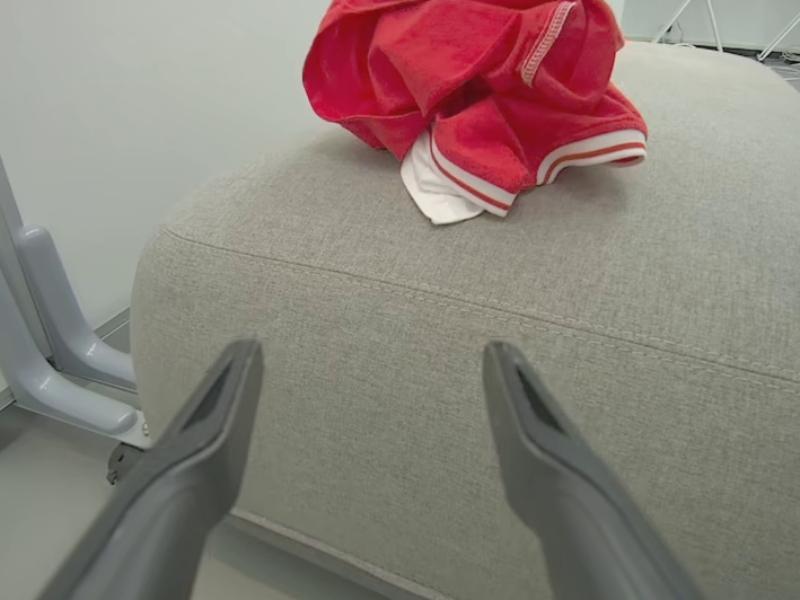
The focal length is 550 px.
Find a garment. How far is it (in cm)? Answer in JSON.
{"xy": [458, 71], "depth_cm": 30.8}
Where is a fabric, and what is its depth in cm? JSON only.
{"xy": [799, 393], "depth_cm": 24.2}
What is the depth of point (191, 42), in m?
0.750
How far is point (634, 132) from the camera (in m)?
0.303
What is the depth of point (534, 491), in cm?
8.4
